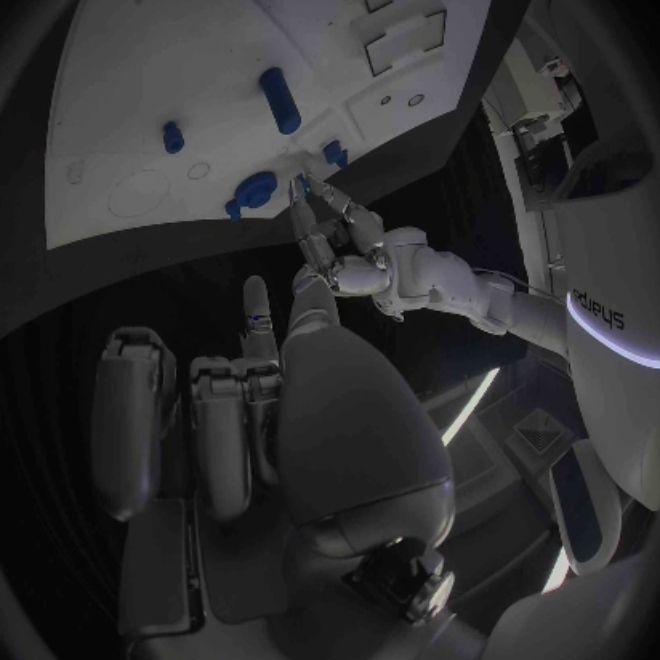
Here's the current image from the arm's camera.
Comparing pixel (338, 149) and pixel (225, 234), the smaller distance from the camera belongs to pixel (338, 149).
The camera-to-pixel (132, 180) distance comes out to 12.5 centimeters.
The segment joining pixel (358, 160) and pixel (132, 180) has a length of 38.1 centimeters.
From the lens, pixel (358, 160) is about 38.1 centimeters away.
